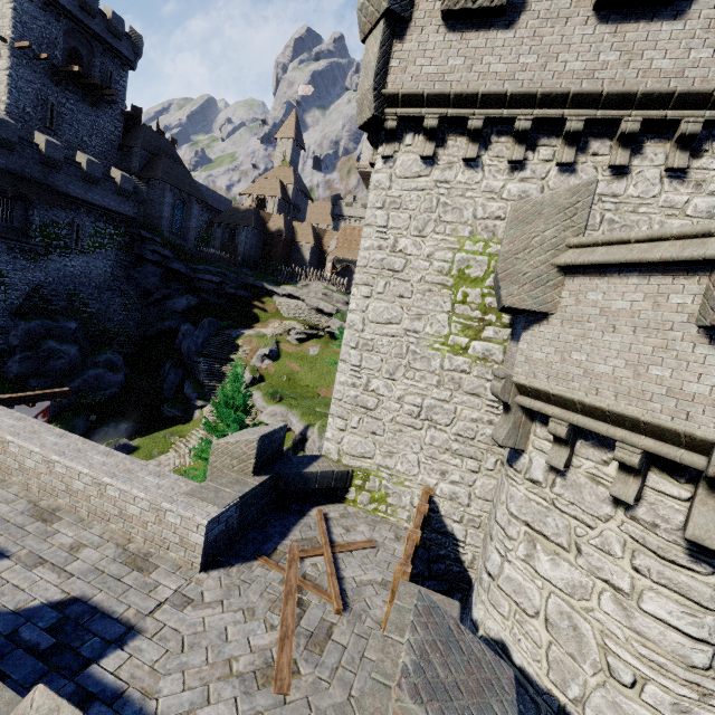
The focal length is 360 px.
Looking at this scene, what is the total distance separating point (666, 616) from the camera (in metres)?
4.85

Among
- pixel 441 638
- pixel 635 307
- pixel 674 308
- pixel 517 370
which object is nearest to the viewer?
pixel 441 638

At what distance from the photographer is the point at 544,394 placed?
621cm

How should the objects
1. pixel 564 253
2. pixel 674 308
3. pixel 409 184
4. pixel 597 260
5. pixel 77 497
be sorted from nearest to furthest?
pixel 674 308
pixel 597 260
pixel 564 253
pixel 77 497
pixel 409 184

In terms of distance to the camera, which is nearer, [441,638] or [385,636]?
[441,638]

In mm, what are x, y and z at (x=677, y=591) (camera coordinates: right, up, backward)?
(4284, -3133, -4785)

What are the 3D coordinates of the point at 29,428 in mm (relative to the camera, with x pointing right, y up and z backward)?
(-7839, -1696, -8547)

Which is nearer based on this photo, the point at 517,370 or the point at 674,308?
the point at 674,308

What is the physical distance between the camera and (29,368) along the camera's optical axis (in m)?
26.9

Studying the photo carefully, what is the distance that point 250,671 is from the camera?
4.97 m

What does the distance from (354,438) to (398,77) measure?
29.2 feet

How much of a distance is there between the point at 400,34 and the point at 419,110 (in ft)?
5.94

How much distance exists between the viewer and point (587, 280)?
573 centimetres

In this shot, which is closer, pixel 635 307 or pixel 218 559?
pixel 635 307

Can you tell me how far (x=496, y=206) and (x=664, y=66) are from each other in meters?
3.66

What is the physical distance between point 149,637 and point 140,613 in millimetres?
488

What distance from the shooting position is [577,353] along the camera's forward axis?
5742mm

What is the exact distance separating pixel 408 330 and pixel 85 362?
32636mm

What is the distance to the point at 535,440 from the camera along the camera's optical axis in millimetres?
6730

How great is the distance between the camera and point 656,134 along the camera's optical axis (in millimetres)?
7238

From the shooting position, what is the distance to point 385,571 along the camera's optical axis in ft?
24.5

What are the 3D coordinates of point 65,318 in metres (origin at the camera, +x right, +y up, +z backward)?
(-24.00, 3.17, -29.38)

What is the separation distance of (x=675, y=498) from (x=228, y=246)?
5209 centimetres
